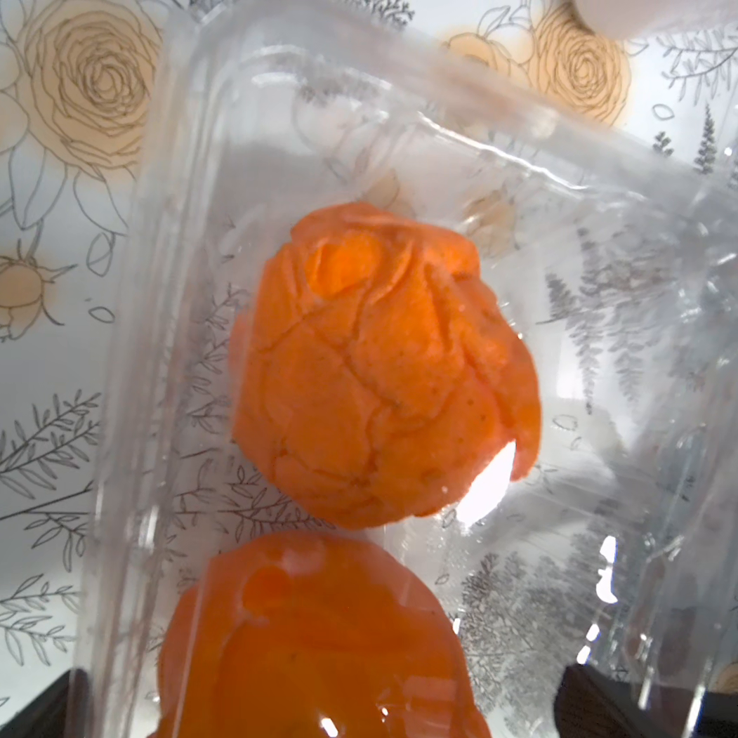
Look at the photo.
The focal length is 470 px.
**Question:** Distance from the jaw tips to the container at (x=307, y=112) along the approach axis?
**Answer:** Approx. 3.7 inches

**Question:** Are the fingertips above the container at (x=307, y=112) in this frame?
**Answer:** No

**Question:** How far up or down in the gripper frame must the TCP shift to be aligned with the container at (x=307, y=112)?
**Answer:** Up: 3.9 inches

